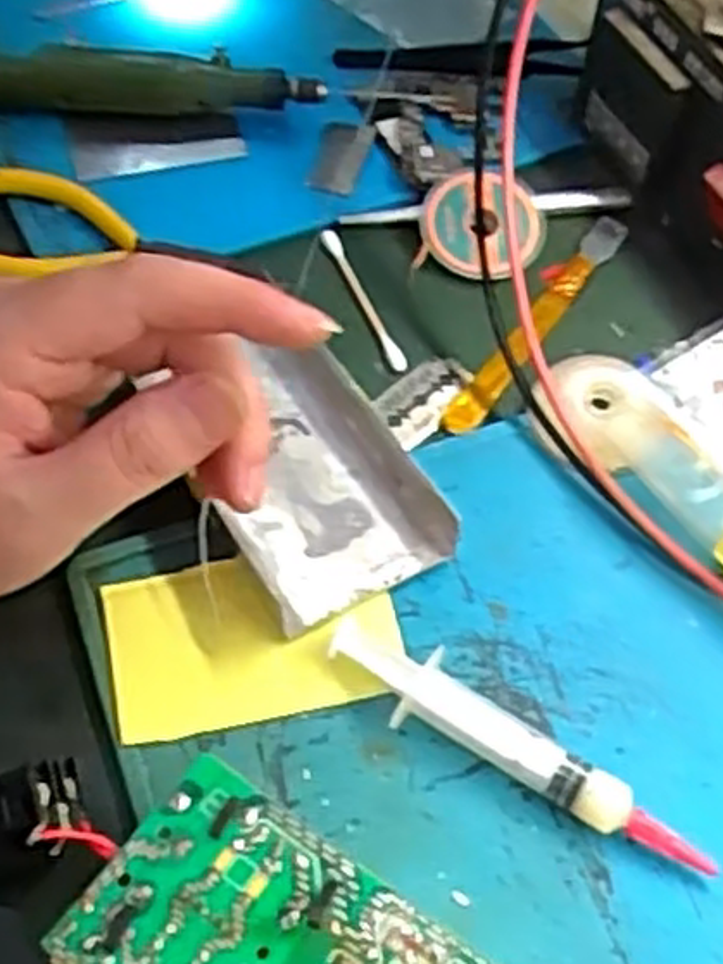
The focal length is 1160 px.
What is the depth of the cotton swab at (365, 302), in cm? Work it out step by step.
Endpoints: (323, 230), (402, 373)
Physical size ≈ 6.0 cm
Size in the image = √((402 - 323)² + (373 - 230)²) = 163 px
Distance = focal length × physical size / size in the image = 1160 × 6.0 / 163 = 42.7 cm
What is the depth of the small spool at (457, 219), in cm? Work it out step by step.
Endpoints: (418, 225), (545, 225)
Physical size ≈ 4.8 cm
Size in the image = 545 - 418 = 127 px
Distance = focal length × physical size / size in the image = 1160 × 4.8 / 127 = 43.8 cm
